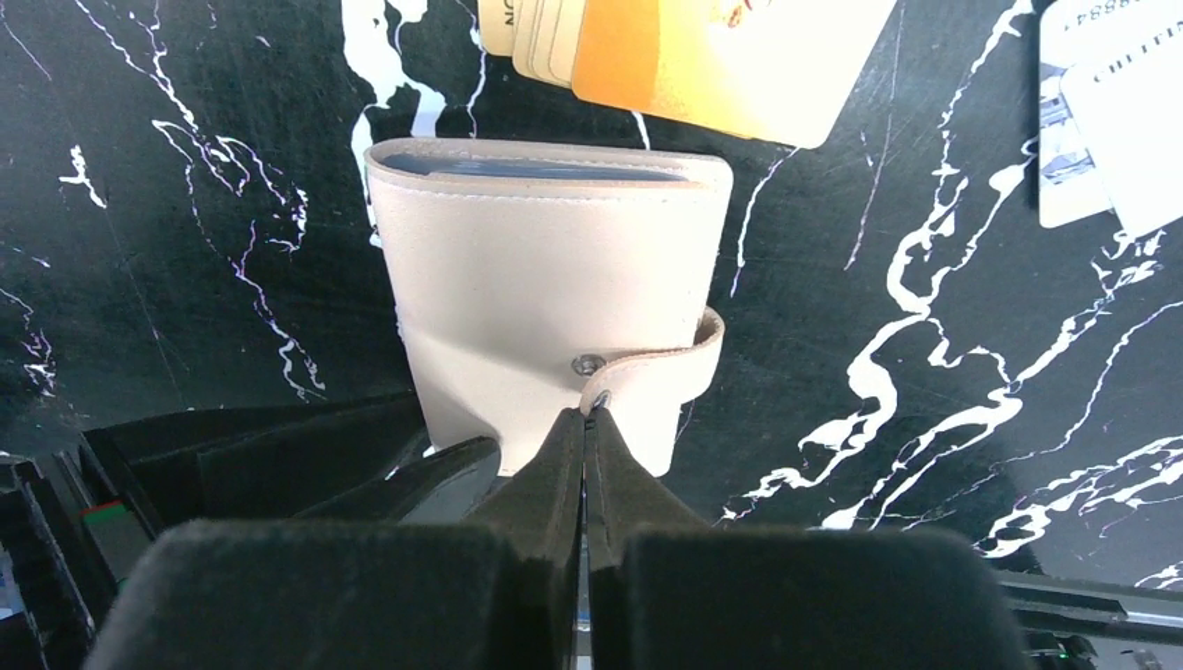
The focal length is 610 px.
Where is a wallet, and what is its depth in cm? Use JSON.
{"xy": [553, 237], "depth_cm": 12.8}
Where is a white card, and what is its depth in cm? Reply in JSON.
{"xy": [1123, 97], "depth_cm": 12.0}
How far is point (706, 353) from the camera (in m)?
0.153
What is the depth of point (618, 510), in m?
0.083
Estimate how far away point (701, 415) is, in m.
0.199
